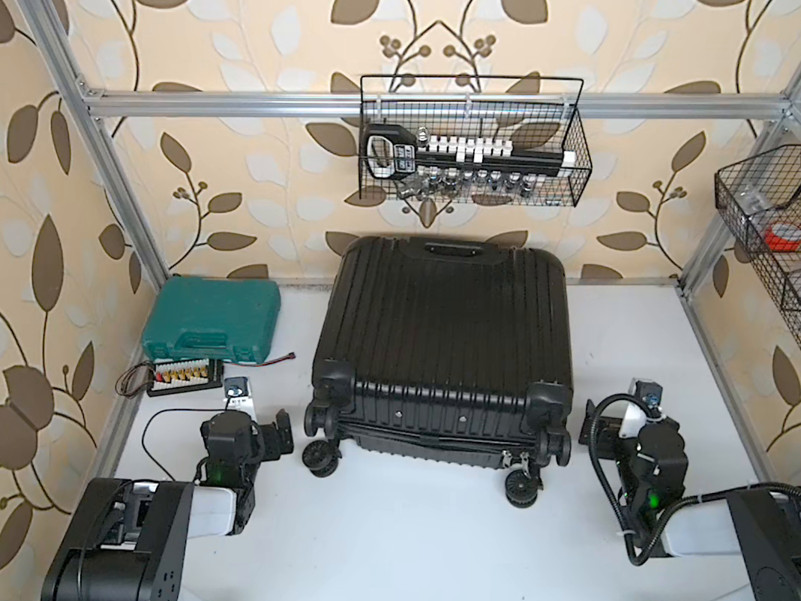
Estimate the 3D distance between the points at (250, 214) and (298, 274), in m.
0.18
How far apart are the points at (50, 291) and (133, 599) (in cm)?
65.0
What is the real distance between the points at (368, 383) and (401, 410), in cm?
6.6
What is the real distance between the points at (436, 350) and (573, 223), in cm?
51.0
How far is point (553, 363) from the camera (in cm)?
83.9
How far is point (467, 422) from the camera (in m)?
0.82
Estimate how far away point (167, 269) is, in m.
1.26
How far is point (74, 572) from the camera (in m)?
0.46
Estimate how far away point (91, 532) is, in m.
0.48
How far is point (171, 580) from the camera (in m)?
0.48
